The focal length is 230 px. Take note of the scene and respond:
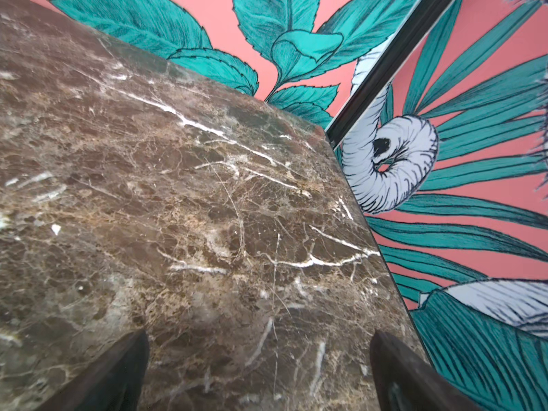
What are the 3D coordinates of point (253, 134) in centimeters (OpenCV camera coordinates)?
(-3.4, -10.5, 36.6)

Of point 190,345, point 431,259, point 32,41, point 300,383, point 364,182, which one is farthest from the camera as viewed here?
point 364,182

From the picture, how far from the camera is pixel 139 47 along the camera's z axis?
1.276 feet

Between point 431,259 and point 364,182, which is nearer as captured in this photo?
point 431,259

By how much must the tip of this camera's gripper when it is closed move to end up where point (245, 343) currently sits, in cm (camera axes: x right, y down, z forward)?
(-1.5, 4.7, 8.3)

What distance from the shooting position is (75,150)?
199 millimetres

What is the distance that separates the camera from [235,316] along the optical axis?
0.601 ft

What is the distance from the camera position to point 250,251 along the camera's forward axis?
23.0 cm

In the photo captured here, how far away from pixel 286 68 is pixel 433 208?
13.68 inches

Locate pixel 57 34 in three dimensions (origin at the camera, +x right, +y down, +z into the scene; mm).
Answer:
(-276, -204, 280)

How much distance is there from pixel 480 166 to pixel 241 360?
367 millimetres

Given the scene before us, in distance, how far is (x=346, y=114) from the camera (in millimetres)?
535

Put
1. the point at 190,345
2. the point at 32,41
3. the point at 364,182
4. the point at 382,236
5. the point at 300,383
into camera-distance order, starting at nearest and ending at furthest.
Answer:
the point at 190,345
the point at 300,383
the point at 32,41
the point at 382,236
the point at 364,182

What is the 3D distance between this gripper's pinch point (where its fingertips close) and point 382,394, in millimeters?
49

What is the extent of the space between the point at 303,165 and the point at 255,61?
0.221 metres

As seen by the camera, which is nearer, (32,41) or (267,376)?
(267,376)

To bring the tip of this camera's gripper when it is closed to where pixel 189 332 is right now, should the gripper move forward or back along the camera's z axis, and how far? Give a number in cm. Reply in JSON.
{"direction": "forward", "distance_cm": 6.8}

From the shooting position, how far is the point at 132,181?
210mm

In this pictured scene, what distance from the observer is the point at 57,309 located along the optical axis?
131mm

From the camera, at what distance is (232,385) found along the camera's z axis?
0.508 ft

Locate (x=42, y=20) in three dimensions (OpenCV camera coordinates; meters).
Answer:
(-0.298, -0.223, 0.282)

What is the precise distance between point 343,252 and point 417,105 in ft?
0.968

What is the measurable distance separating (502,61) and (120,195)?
48.3 cm

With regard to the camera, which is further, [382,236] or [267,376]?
[382,236]

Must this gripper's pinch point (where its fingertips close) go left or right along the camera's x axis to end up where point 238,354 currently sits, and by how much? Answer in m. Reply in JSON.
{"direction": "left", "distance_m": 0.019}

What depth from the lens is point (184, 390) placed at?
140mm

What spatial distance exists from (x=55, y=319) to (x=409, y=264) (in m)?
0.424
